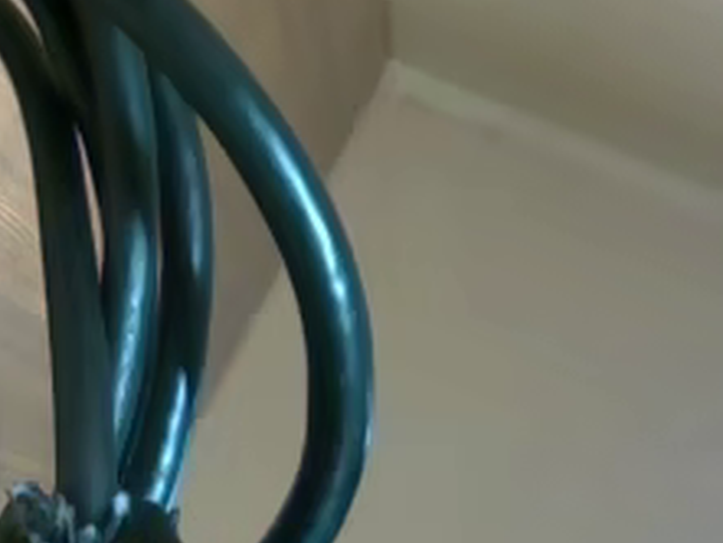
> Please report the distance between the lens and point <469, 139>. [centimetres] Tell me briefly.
In this image, the depth of point <469, 139> is roughly 103.9 centimetres.
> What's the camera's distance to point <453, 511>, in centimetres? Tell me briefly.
Relative to the camera, point <453, 511> sits at a depth of 96.4 centimetres.
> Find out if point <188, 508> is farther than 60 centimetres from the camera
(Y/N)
Y
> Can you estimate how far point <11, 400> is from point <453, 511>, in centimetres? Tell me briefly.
The vector from point <453, 511> to point <11, 400> has a length of 48.1 centimetres.
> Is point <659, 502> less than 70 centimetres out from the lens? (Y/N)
N
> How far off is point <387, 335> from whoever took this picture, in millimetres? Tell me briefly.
From the viewpoint of this photo, point <387, 335> is 1001 millimetres away.
